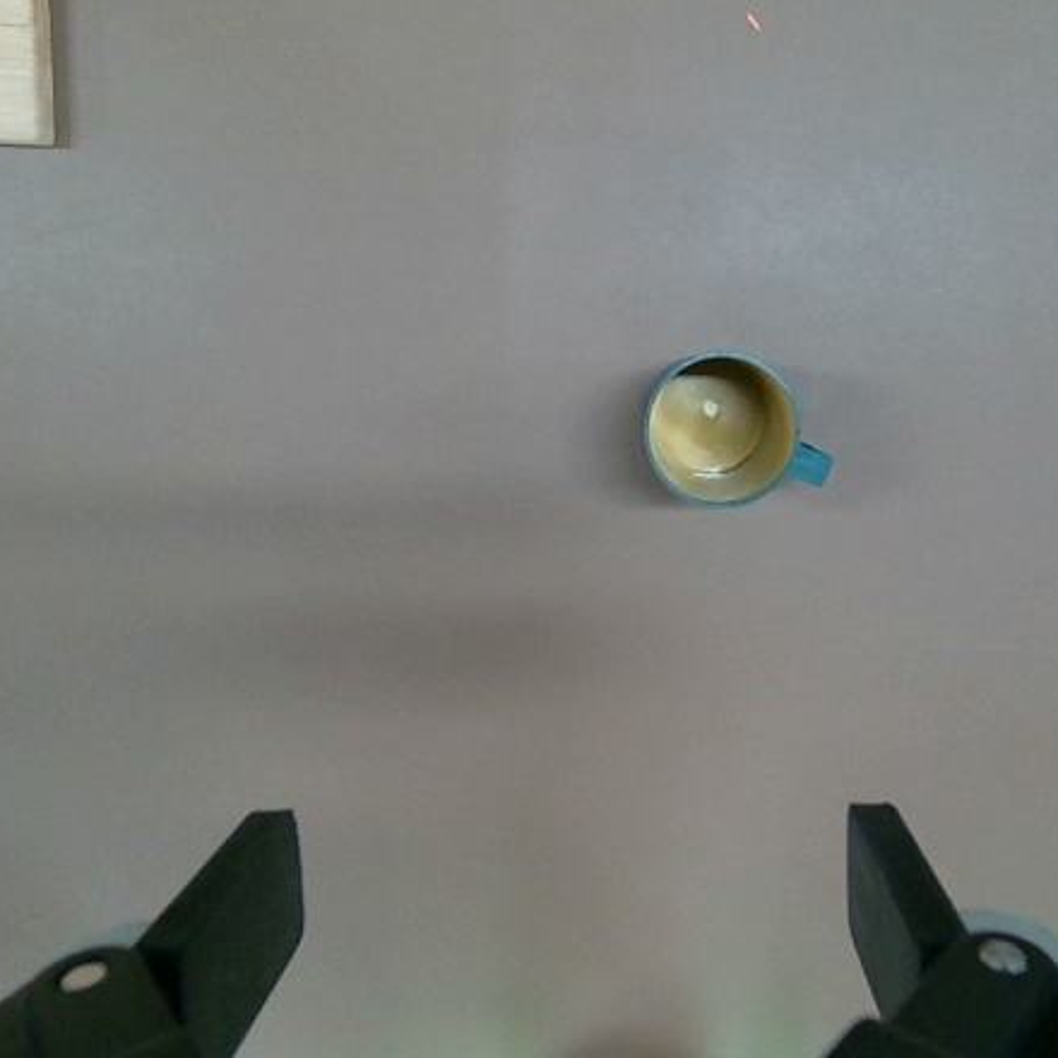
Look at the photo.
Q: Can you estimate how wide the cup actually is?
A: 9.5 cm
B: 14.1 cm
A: A
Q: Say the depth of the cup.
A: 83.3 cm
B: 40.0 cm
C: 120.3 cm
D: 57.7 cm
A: D
